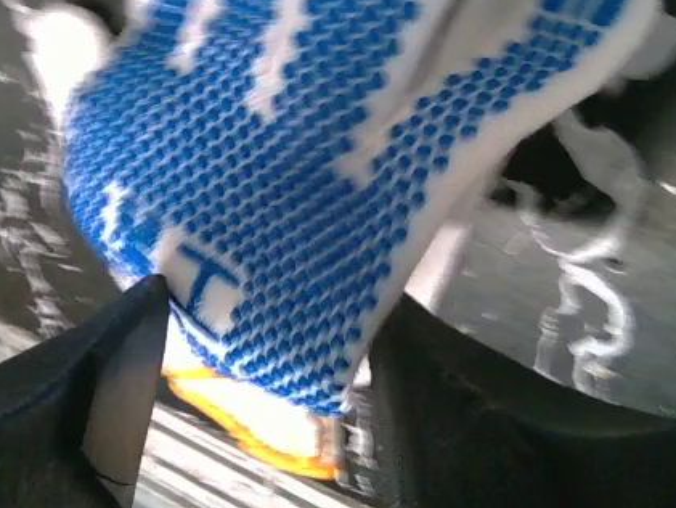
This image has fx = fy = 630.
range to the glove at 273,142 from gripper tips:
3.9 cm
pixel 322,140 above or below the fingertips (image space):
above
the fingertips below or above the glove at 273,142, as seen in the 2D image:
below
